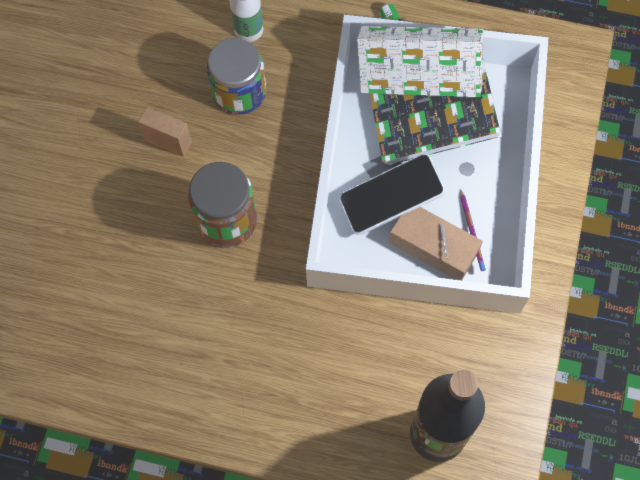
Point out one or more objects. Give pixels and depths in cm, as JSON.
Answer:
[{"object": "pencil", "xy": [471, 228], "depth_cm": 150.6}]

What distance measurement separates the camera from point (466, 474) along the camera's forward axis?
1406 mm

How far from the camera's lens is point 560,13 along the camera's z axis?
2558mm

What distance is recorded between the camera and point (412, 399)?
1442 millimetres

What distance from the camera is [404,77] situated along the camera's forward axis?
150.8 cm

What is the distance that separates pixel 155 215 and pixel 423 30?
0.464 meters

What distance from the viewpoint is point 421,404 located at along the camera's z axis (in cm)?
125.0

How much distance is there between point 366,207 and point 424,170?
0.096 meters

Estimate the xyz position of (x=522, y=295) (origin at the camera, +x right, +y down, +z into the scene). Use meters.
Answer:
(0.269, 0.074, 1.413)

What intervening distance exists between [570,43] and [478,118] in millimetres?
234

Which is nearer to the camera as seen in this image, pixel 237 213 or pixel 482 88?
pixel 237 213

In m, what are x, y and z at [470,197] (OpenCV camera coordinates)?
(0.218, -0.062, 1.541)

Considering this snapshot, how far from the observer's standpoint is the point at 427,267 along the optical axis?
1.504 m

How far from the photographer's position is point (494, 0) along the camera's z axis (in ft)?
8.442

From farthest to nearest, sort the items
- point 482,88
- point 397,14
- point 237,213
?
point 397,14
point 482,88
point 237,213

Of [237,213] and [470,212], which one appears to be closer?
[237,213]

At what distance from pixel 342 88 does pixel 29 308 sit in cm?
54.8

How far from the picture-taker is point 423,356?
146.2 centimetres
